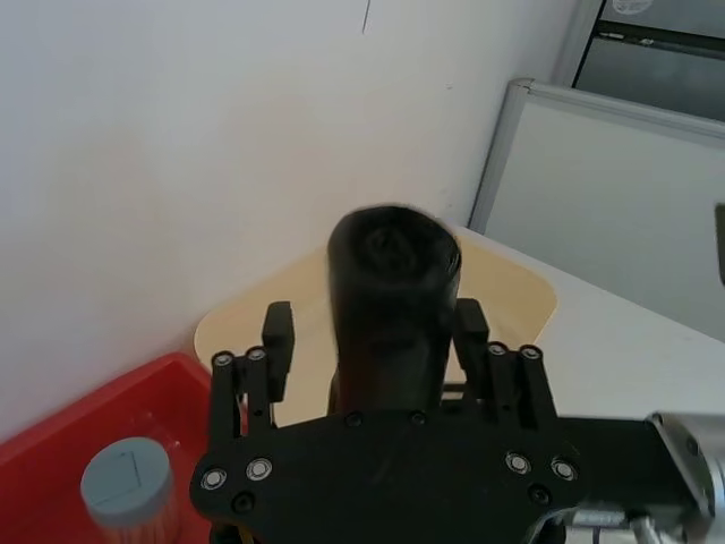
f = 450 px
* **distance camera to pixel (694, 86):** 35 inches.
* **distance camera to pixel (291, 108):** 15 inches.
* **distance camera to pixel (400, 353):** 6 inches.
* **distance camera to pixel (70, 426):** 12 inches.
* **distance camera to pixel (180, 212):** 13 inches.
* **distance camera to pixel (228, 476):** 4 inches.
